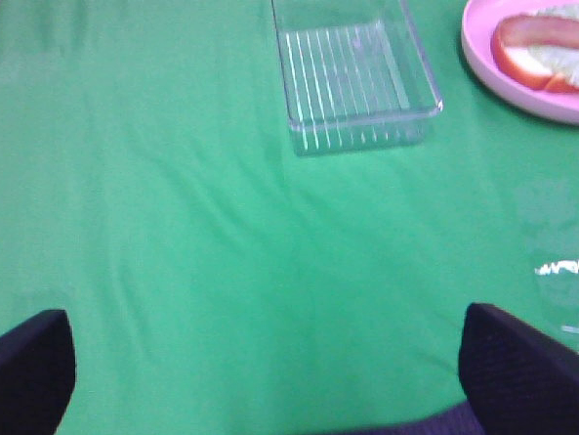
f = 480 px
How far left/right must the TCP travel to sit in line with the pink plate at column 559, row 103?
Right 26.5 centimeters
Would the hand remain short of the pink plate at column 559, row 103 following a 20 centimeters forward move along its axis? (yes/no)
Yes
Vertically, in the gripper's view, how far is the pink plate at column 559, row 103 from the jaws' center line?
Up 1.0 centimeters
